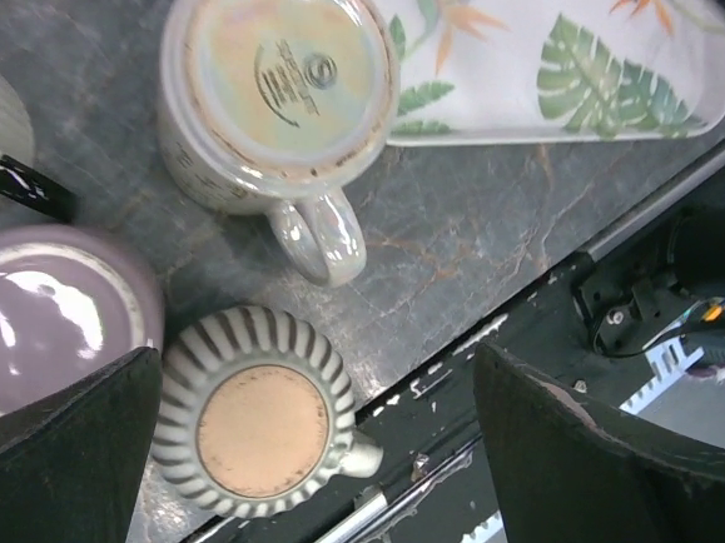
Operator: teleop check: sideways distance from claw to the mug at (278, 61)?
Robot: Approximately 12 millimeters left.
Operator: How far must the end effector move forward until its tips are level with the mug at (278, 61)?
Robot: The mug at (278, 61) is 100 millimeters ahead.
